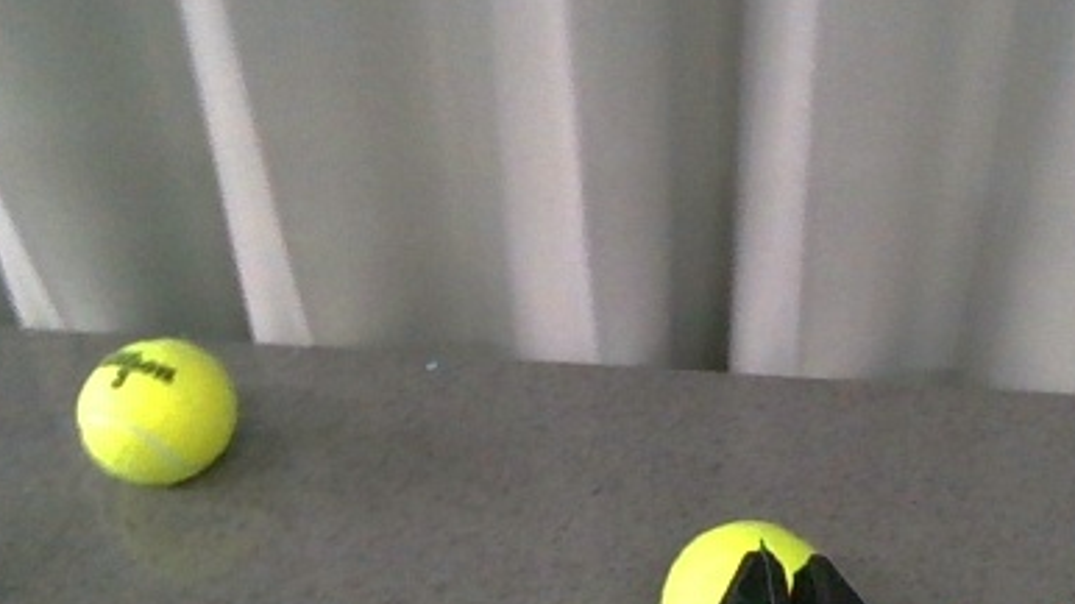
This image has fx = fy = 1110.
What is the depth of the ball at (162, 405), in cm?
49.8
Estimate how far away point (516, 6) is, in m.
0.525
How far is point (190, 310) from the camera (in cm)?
68.7
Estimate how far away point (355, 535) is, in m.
0.516
